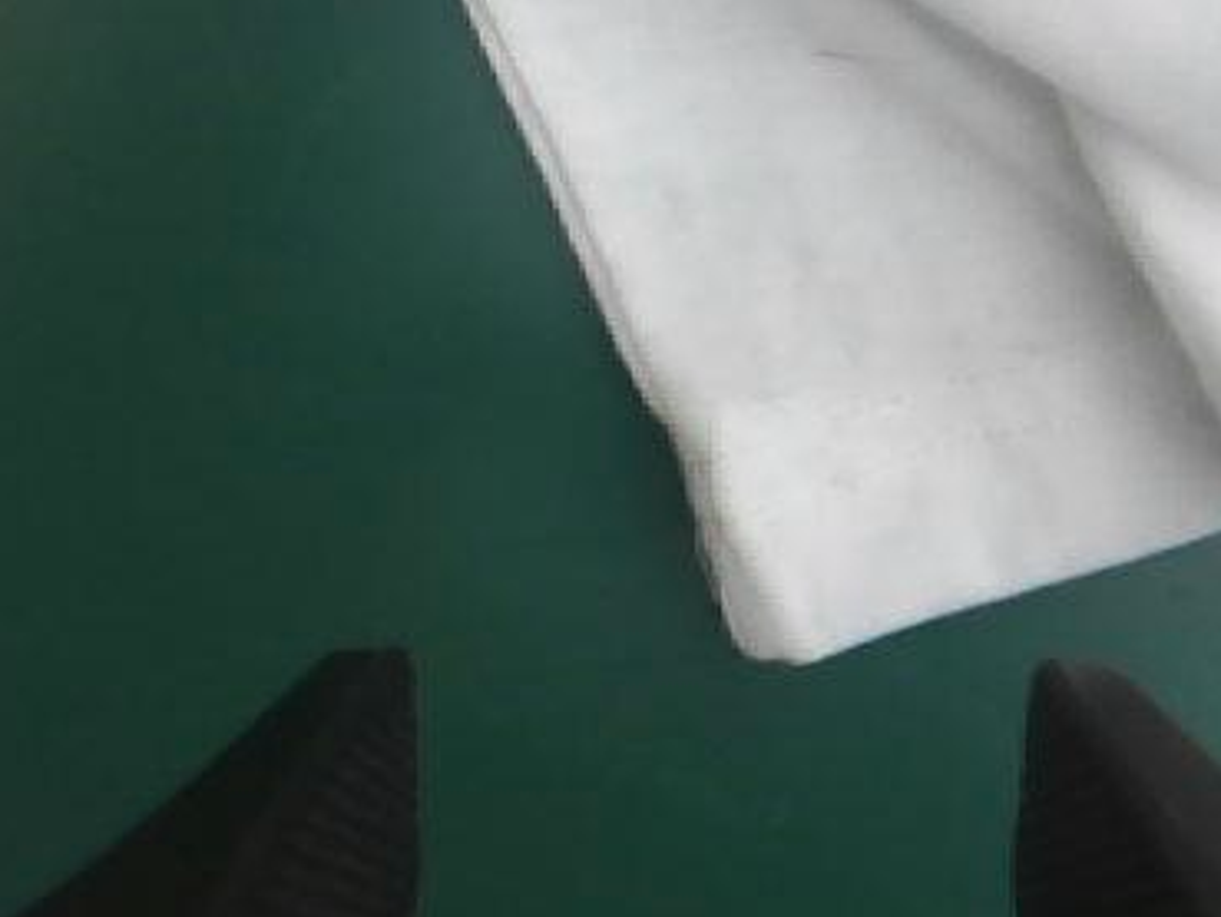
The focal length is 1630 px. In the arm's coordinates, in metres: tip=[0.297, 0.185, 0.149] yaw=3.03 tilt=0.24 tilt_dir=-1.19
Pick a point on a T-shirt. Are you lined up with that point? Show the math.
T-shirt: pixel (772, 571)
Going straight down, the gripper lands at: (771, 569)
Gap right in the picture: about 0.001 m
Gap up in the picture: about -0.001 m
Picture right, in the arm's axes = (cos(yaw), sin(yaw)) = (cos(3.03), sin(3.03)) = (-0.994, 0.111)
Picture up, in the arm's axes = (-sin(yaw), cos(yaw)) = (-0.111, -0.994)
Move = gap right * picture right + gap up * picture up = 0.001 * (-0.994, 0.111) + (-0.001) * (-0.111, -0.994) = (-0.001, 0.001) m
Goal = tip + move = (0.297, 0.185) + (-0.001, 0.001) = (0.296, 0.186) m
Distance to move = sqrt((-0.001)^2 + 0.001^2) = 0.001 m
Lined up (within 0.02 m)? 0.001 < 0.02, so yes
